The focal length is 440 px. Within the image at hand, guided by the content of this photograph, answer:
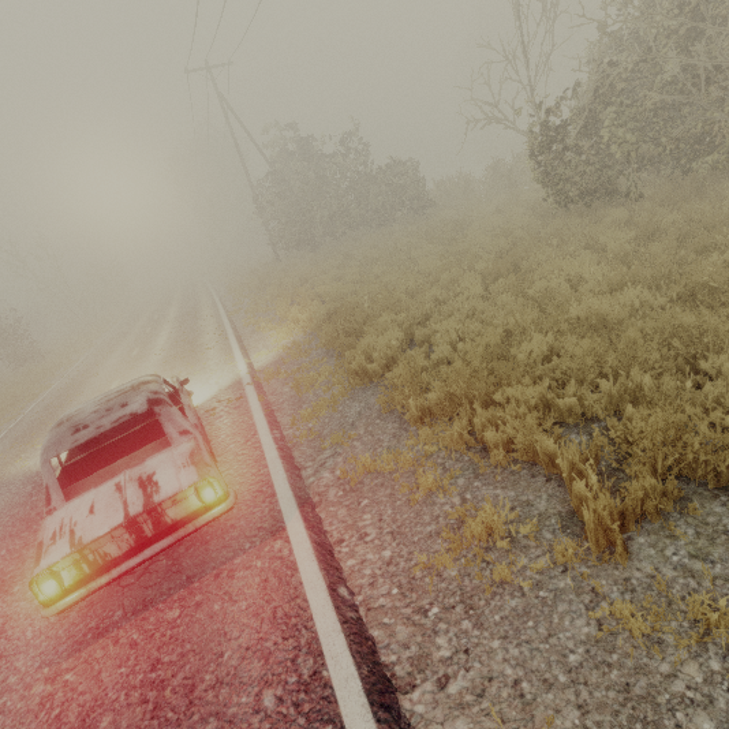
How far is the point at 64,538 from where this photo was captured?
3.69 meters

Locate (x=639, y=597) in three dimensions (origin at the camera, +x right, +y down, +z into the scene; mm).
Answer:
(1740, 1476, 2780)

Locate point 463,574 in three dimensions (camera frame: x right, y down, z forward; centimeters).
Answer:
(76, 162, 336)

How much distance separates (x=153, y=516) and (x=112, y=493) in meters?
0.61

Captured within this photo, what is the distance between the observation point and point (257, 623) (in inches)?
132

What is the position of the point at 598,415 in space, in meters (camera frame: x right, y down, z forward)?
(2.36, 0.52, 4.45)

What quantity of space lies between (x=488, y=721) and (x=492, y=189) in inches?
931

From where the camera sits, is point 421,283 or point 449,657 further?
point 421,283

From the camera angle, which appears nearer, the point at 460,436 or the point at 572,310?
the point at 460,436

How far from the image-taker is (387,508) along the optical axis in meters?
4.32

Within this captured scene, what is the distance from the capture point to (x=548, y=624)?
9.23ft

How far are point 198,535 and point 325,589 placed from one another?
185 cm

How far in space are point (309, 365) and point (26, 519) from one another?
204 inches

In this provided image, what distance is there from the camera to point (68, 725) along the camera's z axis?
119 inches

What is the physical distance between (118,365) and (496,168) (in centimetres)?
1928

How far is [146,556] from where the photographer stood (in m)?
3.70

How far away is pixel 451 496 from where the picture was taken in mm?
4137

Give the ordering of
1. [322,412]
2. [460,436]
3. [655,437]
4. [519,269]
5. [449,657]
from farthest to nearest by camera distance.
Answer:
[519,269]
[322,412]
[460,436]
[655,437]
[449,657]

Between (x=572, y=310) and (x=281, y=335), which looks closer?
(x=572, y=310)

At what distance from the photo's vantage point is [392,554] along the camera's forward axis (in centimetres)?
374

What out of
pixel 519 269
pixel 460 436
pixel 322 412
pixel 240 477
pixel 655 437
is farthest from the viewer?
pixel 519 269

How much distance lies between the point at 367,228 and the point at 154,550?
2487 cm

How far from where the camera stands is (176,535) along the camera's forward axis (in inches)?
149
